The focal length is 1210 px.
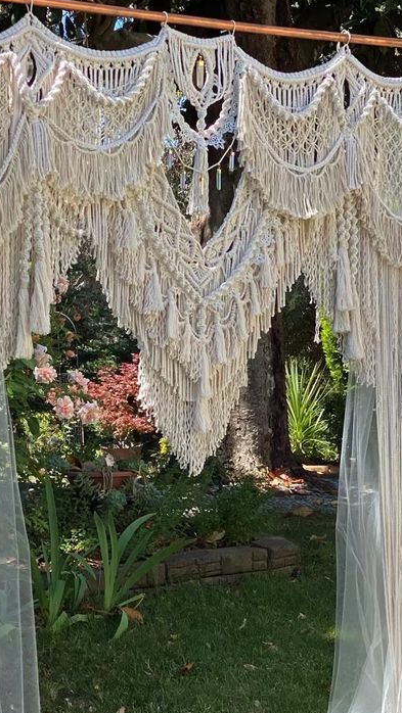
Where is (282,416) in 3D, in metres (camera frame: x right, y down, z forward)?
(0.59, 0.44, 8.76)

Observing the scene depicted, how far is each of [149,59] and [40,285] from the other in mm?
599

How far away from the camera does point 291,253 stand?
124 inches

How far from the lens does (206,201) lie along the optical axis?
2.97m

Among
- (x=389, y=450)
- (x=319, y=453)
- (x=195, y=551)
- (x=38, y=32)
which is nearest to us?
(x=38, y=32)

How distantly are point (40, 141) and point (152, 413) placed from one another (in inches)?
29.5

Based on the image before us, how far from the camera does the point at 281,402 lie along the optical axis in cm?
875

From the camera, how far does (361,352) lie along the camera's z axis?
3.39 metres

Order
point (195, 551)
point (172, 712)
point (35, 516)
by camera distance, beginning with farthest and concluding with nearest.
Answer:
1. point (195, 551)
2. point (35, 516)
3. point (172, 712)

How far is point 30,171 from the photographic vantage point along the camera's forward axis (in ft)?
8.87

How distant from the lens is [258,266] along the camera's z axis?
3095mm

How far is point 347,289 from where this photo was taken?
10.7 feet

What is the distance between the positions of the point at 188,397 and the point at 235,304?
0.26 meters

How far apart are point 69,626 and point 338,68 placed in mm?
3151

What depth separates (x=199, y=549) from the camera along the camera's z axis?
6.62 m

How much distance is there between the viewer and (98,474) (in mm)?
6640

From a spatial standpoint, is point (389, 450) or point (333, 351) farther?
point (333, 351)

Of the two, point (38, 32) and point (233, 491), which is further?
point (233, 491)

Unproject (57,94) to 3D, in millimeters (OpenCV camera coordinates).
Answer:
(-319, -582, 2719)

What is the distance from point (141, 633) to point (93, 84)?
3.31m

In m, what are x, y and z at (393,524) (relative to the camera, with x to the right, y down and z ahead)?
(0.56, 0.49, 3.52)

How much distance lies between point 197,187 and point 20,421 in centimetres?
229

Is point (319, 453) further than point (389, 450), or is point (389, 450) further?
point (319, 453)
